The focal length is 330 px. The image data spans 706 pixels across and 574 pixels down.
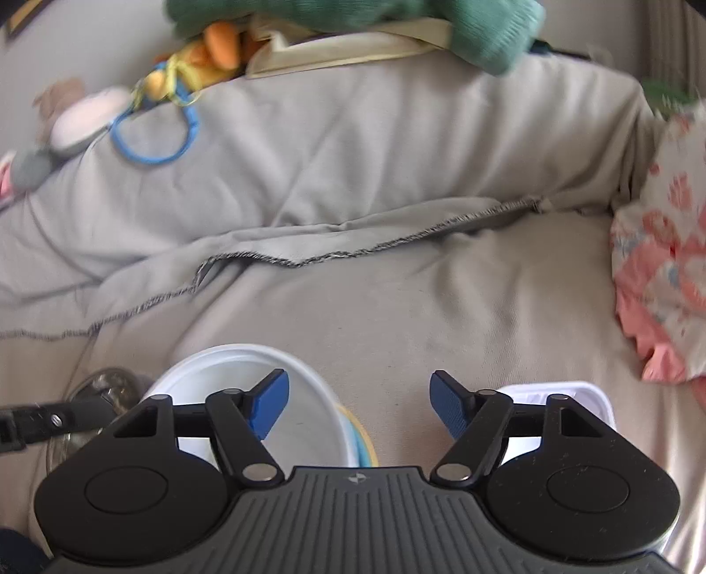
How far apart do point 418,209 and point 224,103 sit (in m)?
0.338

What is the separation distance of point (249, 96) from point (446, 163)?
31.3 cm

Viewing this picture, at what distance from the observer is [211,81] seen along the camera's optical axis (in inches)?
15.05

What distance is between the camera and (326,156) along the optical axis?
45.2cm

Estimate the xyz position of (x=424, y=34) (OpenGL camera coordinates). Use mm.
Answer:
(90, 354, -329)

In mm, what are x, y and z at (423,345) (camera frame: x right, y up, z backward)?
(64, -45, -312)

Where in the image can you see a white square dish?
(561,387)

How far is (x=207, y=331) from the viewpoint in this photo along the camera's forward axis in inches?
14.60

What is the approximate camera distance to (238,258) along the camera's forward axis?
0.478 meters

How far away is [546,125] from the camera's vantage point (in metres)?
0.419

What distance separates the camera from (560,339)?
0.937 ft

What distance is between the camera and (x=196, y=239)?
512 mm

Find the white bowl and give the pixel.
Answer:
(313,421)

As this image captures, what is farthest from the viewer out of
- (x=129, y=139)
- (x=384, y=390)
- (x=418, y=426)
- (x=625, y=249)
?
(x=129, y=139)

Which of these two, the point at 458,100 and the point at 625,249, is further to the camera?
the point at 458,100

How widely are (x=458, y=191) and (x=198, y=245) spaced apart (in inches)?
17.16

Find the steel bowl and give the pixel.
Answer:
(103, 390)

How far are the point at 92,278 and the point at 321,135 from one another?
529 millimetres

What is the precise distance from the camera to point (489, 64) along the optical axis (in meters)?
0.340
